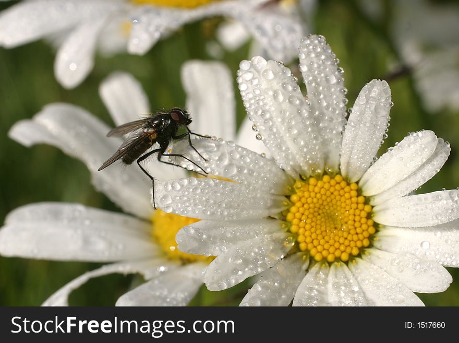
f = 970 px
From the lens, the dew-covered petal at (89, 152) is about 5.3 inches away.
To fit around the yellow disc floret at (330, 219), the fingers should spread 0.5 inches.
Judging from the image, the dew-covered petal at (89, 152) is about 0.8 inches long.
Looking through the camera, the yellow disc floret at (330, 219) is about 4.8 inches away.
